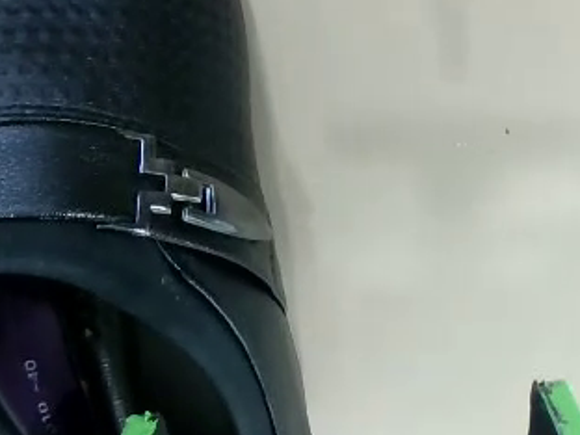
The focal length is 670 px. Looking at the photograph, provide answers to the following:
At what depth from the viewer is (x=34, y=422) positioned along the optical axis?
0.159 m

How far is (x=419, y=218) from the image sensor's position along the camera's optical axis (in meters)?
0.218

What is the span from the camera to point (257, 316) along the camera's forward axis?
0.157 meters

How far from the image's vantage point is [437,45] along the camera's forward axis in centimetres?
20.0

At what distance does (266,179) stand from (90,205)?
0.093 meters

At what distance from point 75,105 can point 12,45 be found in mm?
22

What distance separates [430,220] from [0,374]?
0.139 metres

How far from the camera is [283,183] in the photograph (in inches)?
8.51

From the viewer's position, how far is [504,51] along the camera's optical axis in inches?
7.87

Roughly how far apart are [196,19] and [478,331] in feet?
0.469

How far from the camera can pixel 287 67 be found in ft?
0.674

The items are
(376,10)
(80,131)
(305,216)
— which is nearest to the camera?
(80,131)

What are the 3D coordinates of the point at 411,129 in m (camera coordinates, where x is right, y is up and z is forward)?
(0.038, 0.028, 0.209)

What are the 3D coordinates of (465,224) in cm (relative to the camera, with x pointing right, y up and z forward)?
(5.8, -0.2, 21.7)

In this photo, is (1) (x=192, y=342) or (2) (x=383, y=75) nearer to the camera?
(1) (x=192, y=342)

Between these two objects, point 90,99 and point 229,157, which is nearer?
point 90,99

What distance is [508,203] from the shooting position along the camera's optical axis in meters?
0.214

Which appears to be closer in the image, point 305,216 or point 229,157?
point 229,157

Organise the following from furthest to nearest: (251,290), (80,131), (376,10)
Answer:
(376,10)
(251,290)
(80,131)

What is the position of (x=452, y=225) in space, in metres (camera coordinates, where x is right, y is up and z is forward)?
(0.053, -0.003, 0.218)

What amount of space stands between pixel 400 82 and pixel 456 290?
0.241 ft

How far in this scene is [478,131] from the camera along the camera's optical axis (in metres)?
0.208
